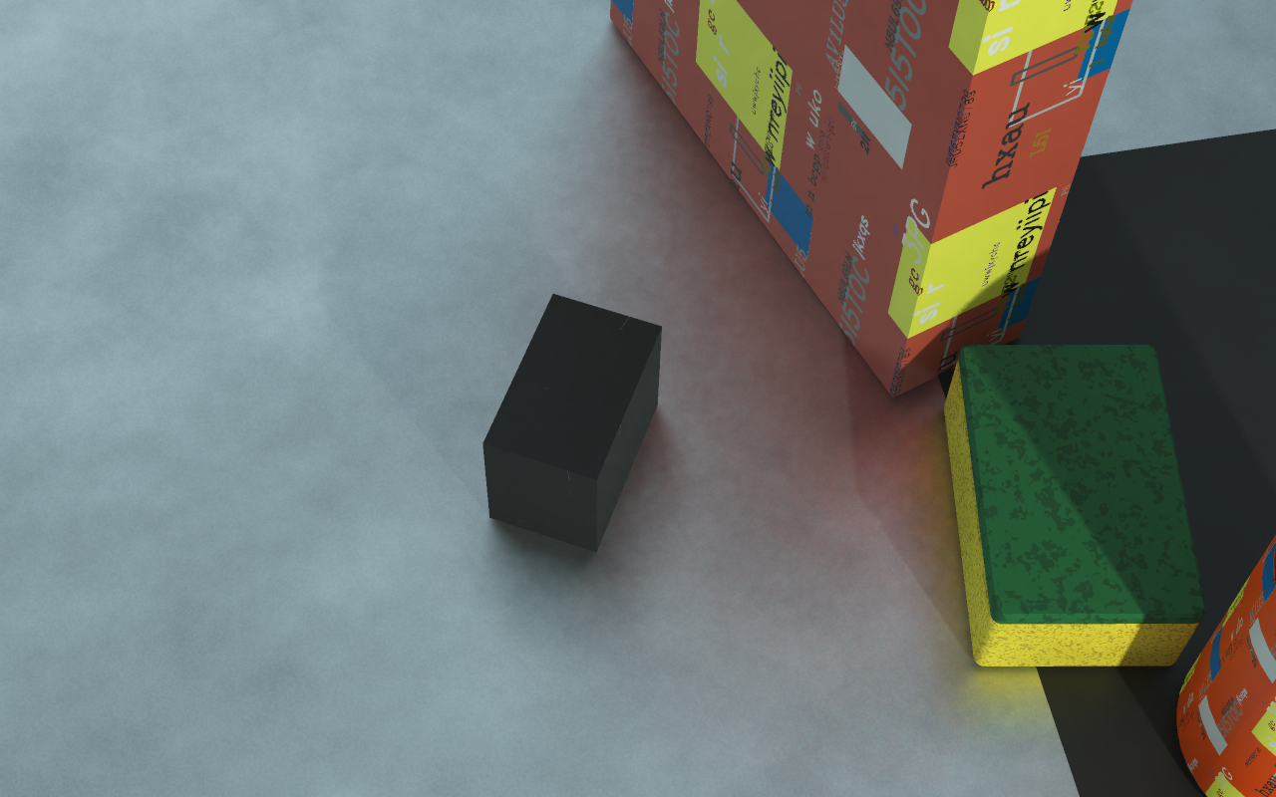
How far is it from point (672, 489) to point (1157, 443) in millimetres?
158

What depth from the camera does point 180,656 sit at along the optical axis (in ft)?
1.97

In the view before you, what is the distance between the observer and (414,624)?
0.61 m

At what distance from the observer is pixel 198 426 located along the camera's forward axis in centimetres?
64.5

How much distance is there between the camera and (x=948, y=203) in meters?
0.57

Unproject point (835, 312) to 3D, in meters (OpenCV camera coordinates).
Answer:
(0.070, -0.031, 0.670)

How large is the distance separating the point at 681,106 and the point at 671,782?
0.27 metres

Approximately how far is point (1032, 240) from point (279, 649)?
0.28 m

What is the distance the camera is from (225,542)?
62.2cm

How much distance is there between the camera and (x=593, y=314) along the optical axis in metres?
0.62

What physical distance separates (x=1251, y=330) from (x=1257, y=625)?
188 millimetres

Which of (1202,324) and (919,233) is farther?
(1202,324)

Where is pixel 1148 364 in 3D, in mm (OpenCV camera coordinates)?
(168, -11, 622)

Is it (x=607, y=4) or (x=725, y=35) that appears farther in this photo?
(x=607, y=4)

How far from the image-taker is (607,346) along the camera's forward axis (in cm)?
60.9

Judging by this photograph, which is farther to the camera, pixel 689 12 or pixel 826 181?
pixel 689 12

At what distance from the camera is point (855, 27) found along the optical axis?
0.57 m
